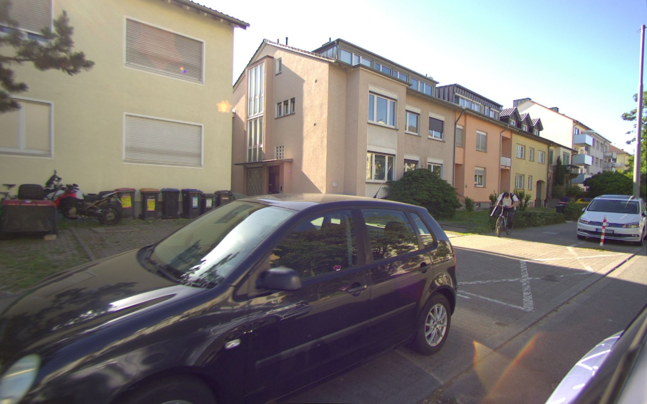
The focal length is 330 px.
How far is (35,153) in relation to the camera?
9.95 m

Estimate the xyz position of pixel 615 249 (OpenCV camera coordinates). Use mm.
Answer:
(8802, 1473, 9935)

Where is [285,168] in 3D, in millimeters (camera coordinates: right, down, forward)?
(-1967, -1652, 19513)

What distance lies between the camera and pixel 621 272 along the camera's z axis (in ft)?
22.7

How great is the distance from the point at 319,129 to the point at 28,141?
38.8 ft

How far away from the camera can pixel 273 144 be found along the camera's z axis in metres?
21.2

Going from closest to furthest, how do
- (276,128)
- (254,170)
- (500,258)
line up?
1. (500,258)
2. (276,128)
3. (254,170)

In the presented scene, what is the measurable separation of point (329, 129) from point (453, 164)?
42.0 feet

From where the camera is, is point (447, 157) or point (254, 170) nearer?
point (254, 170)

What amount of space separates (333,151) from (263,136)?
5.79 metres

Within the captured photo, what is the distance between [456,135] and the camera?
25.8m

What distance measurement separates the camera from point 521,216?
15200 mm

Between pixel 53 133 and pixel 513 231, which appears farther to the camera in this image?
pixel 513 231

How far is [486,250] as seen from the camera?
346 inches

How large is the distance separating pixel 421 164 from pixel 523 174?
19.1 metres

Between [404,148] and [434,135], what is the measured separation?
3.85 meters

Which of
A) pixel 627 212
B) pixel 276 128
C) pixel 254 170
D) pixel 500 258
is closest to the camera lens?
pixel 500 258

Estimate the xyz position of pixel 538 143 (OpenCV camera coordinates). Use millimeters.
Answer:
(24526, -5860, 37369)

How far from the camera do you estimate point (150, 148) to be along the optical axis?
12028 millimetres

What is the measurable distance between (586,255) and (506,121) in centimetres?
2438

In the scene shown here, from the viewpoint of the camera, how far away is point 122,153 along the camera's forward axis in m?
11.4

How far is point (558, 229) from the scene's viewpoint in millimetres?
14627

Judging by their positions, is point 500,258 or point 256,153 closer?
point 500,258
